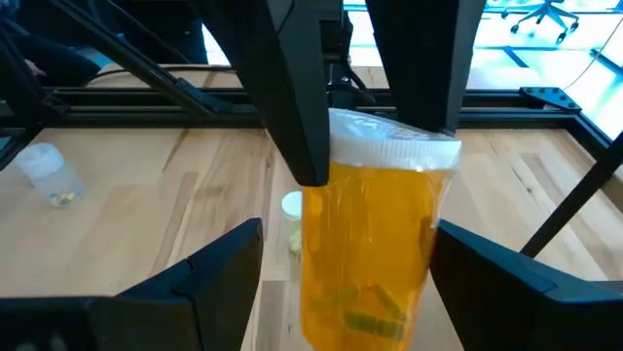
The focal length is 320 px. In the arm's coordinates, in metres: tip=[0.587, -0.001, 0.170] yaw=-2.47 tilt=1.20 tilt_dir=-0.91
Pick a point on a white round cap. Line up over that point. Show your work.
White round cap: at (375, 141)
Going straight down, the gripper lands at: (348, 231)
Error right in the picture: about 0.002 m
Error up in the picture: about -0.005 m, after correcting for the viewing angle (in raw pixels, the point is above the landing spot)
Picture right, in the arm's axes = (cos(yaw), sin(yaw)) = (cos(-2.47), sin(-2.47)) = (-0.783, -0.622)
Picture up, in the arm's axes = (-sin(yaw), cos(yaw)) = (0.622, -0.783)
Move = error right * picture right + error up * picture up = 0.002 * (-0.783, -0.622) + (-0.005) * (0.622, -0.783) = (-0.005, 0.003) m
Target = tip + move = (0.587, -0.001) + (-0.005, 0.003) = (0.582, 0.002) m
Distance to move = sqrt((-0.005)^2 + 0.003^2) = 0.006 m
Lined up before moving (within 0.02 m)? 0.006 < 0.02, so yes
